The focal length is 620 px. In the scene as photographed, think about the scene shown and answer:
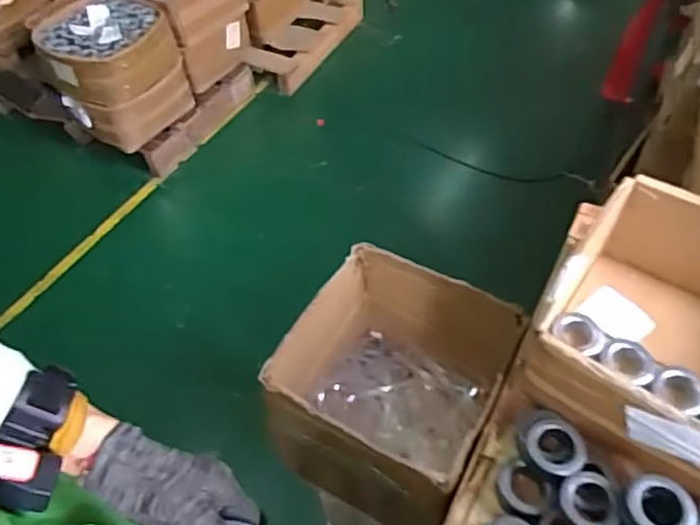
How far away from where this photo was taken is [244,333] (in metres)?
1.663

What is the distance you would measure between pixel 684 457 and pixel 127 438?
59.6 centimetres

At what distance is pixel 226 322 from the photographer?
1.710 meters

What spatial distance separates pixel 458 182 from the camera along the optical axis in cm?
205.6

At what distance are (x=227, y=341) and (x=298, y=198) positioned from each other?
601 millimetres

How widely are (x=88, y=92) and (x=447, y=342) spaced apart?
1.381m

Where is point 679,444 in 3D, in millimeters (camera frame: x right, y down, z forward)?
(364, 201, 685)

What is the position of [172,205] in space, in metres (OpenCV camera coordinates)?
(-0.602, -0.194, 2.088)

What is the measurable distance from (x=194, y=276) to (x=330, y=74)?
1014 mm

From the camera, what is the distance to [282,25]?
2350mm

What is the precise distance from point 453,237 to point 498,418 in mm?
1116

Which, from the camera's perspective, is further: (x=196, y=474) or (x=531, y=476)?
(x=531, y=476)

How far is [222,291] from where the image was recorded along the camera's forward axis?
182.0 centimetres

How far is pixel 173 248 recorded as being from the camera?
1995 mm

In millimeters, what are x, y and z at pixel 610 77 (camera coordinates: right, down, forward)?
(895, -638, 2102)

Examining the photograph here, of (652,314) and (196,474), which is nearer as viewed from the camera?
(196,474)

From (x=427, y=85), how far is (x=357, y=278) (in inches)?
60.75

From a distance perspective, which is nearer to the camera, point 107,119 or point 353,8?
point 107,119

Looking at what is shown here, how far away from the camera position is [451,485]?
0.798 metres

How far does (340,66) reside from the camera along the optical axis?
2.414 m

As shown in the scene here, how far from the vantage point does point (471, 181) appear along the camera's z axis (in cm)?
205.2

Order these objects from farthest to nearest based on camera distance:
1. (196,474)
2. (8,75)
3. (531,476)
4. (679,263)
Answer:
1. (8,75)
2. (679,263)
3. (531,476)
4. (196,474)

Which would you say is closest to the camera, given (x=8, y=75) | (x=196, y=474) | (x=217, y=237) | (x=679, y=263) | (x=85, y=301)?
(x=196, y=474)
